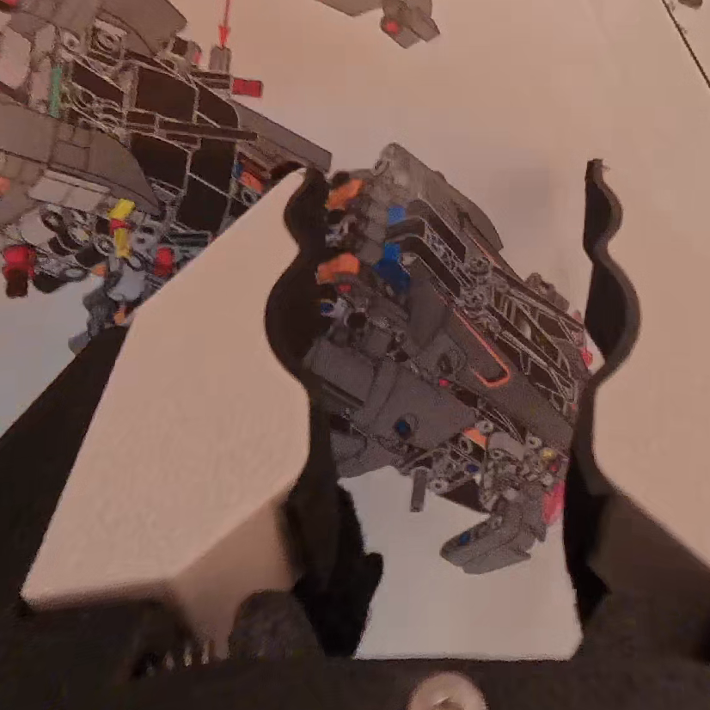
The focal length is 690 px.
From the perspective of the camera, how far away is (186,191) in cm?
14.3

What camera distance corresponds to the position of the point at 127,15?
134 millimetres

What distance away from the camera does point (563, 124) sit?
0.143 m

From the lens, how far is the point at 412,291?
0.154m

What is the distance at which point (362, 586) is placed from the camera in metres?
0.180
